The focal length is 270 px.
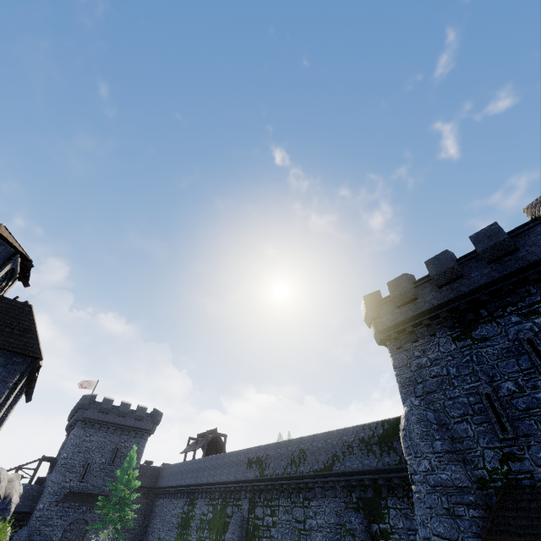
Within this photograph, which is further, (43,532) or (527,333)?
(43,532)

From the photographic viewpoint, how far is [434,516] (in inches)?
420

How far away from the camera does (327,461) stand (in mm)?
19312

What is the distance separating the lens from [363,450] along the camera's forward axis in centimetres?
1756

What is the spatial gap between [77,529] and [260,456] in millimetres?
34201

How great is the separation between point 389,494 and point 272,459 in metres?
11.0

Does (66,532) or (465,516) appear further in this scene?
(66,532)

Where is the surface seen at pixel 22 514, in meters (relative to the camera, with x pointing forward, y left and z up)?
(32.34, 29.67, -29.16)

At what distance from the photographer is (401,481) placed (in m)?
15.5

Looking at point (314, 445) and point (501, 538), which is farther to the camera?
point (314, 445)

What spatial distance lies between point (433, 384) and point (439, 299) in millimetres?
4410

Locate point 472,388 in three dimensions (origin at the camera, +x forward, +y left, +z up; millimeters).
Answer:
(12188, -9122, -5313)

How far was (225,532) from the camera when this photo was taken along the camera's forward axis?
82.3 ft

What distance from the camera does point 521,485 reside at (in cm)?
976

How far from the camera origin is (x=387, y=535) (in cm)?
1492

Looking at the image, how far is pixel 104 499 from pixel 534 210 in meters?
44.7

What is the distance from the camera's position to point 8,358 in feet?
41.1

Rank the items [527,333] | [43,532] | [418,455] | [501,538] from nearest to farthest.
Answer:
[501,538] → [527,333] → [418,455] → [43,532]

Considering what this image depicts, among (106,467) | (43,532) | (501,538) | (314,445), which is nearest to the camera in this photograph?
(501,538)

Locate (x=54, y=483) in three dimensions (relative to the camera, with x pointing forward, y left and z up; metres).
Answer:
(33.03, 26.37, -25.96)

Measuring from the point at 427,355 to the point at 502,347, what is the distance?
10.9ft

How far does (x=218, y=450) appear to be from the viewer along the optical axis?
3797cm

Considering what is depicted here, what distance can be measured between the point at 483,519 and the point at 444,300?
8.93 meters
